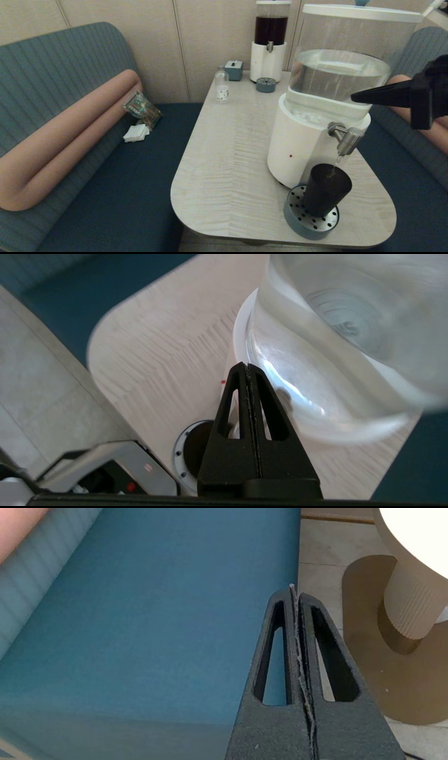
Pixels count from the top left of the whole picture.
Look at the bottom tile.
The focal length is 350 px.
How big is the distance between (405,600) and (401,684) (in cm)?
27.0

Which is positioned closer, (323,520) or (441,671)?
(441,671)

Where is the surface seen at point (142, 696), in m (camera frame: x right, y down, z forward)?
(-0.125, 0.096, 0.574)

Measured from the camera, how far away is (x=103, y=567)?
0.764 metres

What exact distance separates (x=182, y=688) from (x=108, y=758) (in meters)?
0.327

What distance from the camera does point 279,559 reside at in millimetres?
747

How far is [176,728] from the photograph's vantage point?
0.575 meters

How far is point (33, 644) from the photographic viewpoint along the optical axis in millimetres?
653

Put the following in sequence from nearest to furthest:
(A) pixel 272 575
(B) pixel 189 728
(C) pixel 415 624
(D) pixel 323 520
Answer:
1. (B) pixel 189 728
2. (A) pixel 272 575
3. (C) pixel 415 624
4. (D) pixel 323 520

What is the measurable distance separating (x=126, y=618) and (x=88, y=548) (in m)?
0.244

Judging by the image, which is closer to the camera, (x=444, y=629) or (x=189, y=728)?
(x=189, y=728)

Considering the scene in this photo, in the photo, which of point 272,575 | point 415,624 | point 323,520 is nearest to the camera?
point 272,575

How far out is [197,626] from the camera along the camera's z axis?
648 millimetres

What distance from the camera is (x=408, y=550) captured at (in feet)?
1.126

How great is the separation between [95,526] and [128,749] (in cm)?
51.2

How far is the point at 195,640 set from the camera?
2.067ft

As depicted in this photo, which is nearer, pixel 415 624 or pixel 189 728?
pixel 189 728

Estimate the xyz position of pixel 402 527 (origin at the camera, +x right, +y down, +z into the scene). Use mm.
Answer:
(197, -118, 363)

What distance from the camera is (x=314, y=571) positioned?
4.441ft

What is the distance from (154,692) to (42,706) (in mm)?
178

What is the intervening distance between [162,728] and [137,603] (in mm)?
246

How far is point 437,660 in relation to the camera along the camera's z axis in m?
1.080

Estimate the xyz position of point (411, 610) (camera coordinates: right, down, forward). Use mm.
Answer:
(532, -67, 948)
